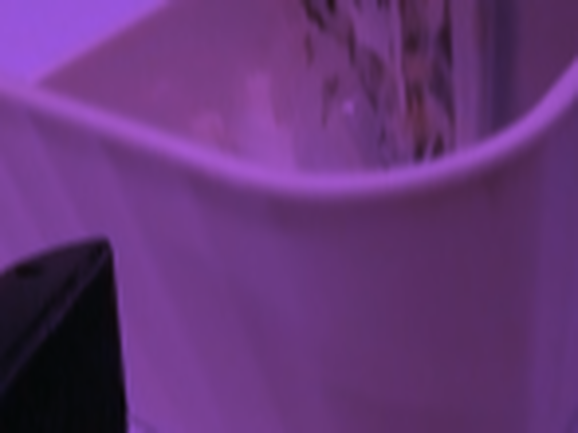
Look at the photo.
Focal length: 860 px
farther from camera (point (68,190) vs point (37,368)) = point (68,190)
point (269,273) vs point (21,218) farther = point (21,218)
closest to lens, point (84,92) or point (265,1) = point (84,92)
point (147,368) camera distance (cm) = 16.2
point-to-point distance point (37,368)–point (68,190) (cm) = 4.5
